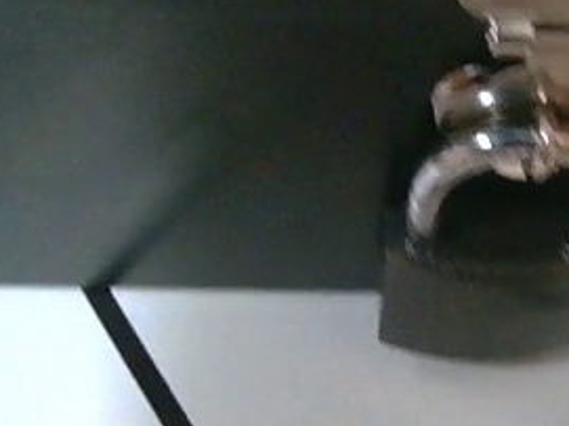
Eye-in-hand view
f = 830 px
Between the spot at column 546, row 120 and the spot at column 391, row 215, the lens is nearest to the spot at column 546, row 120.
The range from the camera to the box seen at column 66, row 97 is 10 cm.
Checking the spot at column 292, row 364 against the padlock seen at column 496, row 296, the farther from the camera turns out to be the spot at column 292, row 364.
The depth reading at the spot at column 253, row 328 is 14 cm.
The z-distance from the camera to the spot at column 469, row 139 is 9 cm.
